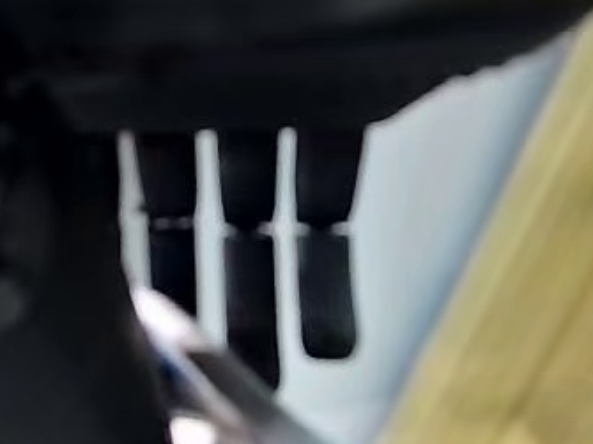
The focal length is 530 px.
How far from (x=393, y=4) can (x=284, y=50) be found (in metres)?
0.012

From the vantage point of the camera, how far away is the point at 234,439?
0.322 feet

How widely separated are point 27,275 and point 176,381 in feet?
0.143

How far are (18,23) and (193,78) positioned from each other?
19 mm

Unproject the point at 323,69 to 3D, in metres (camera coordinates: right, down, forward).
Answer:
(0.003, -0.017, 0.063)

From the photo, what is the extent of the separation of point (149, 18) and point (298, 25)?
0.049ft

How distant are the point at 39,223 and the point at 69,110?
0.050ft

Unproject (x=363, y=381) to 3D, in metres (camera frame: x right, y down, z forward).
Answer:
(0.055, 0.133, 0.448)

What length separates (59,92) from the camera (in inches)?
2.40

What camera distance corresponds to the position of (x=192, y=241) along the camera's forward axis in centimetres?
15.5

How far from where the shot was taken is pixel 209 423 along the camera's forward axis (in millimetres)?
98

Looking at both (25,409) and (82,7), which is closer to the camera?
(82,7)

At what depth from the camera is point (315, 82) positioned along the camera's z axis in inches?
2.56

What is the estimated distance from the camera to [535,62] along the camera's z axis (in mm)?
405

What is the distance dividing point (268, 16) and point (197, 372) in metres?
0.071

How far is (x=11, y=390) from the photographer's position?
70 millimetres

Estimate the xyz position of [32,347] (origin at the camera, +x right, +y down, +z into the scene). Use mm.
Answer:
(-36, 17, 69)

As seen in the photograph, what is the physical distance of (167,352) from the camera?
10.3 cm

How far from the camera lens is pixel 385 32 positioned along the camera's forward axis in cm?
5.8
